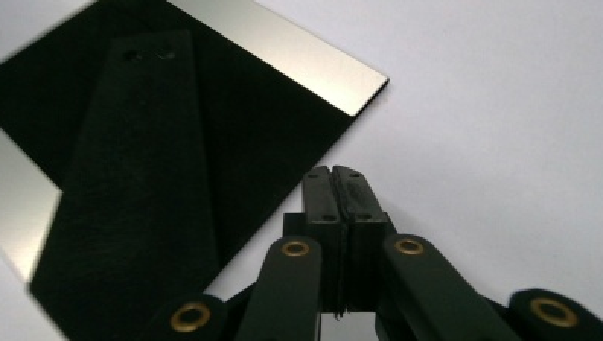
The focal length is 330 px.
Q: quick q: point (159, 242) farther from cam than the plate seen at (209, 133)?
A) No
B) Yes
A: A)
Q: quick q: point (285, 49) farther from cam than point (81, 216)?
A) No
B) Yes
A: B)
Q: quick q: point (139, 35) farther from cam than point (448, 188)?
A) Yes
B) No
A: A)
